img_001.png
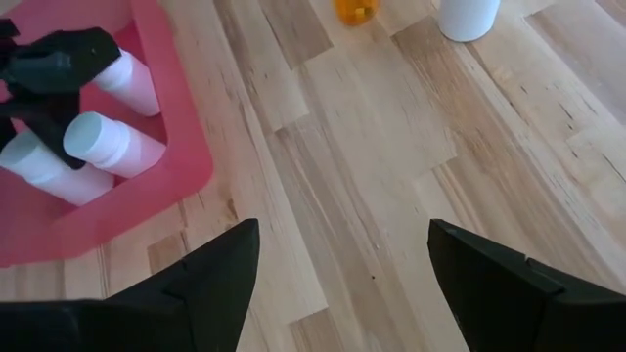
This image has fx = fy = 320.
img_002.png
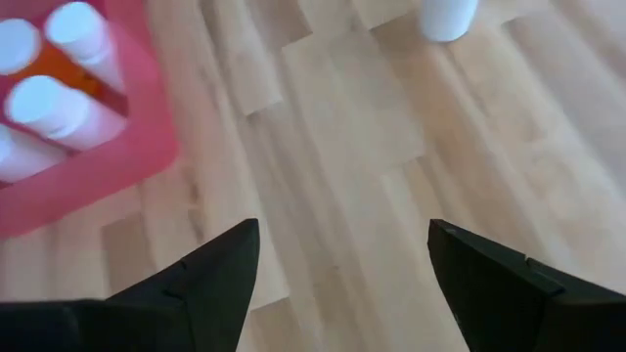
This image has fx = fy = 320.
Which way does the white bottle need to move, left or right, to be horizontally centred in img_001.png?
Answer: left
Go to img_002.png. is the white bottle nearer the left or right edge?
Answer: left
